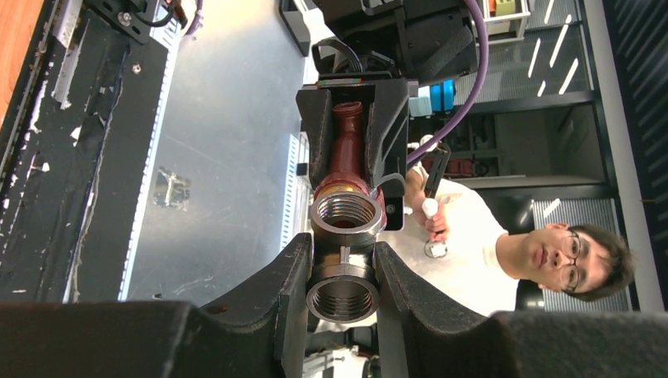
the person at (516,257) distance from lens: 915 mm
sensor-to-stubby grey threaded fitting at (342,277) distance: 111 mm
the spot at pixel (442,73) camera range: 297 mm
measured depth of the spot at pixel (235,122): 593 mm
lens-to-spot at pixel (599,178) distance: 3669 mm
measured depth of the spot at pixel (643,241): 3220 mm
